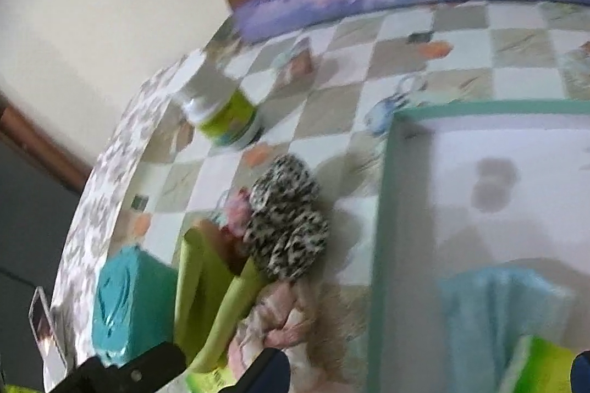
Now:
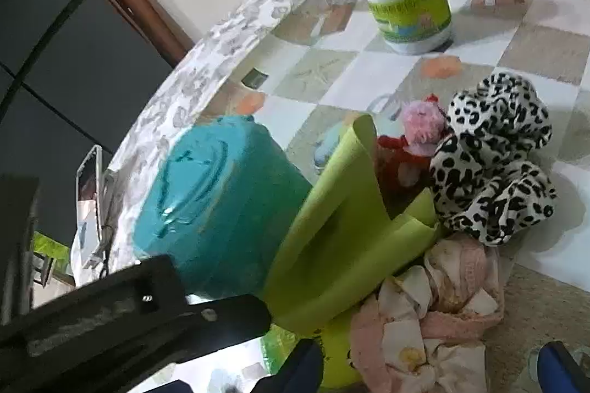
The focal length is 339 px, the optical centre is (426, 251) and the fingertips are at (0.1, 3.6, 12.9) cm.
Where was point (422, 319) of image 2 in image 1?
[263, 338]
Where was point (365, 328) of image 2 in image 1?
[233, 355]
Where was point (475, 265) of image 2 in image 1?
[283, 295]
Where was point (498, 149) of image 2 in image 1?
[285, 211]
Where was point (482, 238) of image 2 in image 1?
[283, 276]
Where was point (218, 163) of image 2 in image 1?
[126, 281]
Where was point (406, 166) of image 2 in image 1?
[238, 243]
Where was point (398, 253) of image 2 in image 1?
[236, 303]
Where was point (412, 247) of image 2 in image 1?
[243, 296]
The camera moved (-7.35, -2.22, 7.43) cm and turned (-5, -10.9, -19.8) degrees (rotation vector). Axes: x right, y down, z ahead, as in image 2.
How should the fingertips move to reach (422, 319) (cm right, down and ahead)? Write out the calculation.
Same point in image 1: (263, 338)
Lens distortion: too large to triangulate
Estimated depth: about 13.7 cm
Right of the camera = (x - centre x) * depth / focal length = (422 - 426) * 13.7 / 339 = -0.2 cm
Down from the camera = (y - centre y) * depth / focal length = (319 - 251) * 13.7 / 339 = 2.7 cm
From the fingertips = (right, down, depth) - fingertips = (-0.2, 2.7, 13.7) - (0.1, 3.6, 12.9) = (-0.3, -0.9, 0.8) cm
Is that point where the fingertips would close? maybe
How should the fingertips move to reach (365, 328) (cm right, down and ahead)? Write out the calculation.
Same point in image 1: (233, 355)
Lens distortion: too large to triangulate
Estimated depth: about 13.5 cm
Right of the camera: about -2.5 cm
Down from the camera: about 3.2 cm
From the fingertips = (right, down, depth) - fingertips = (-2.5, 3.2, 13.5) - (0.1, 3.6, 12.9) = (-2.6, -0.4, 0.6) cm
Is that point where the fingertips would close? maybe
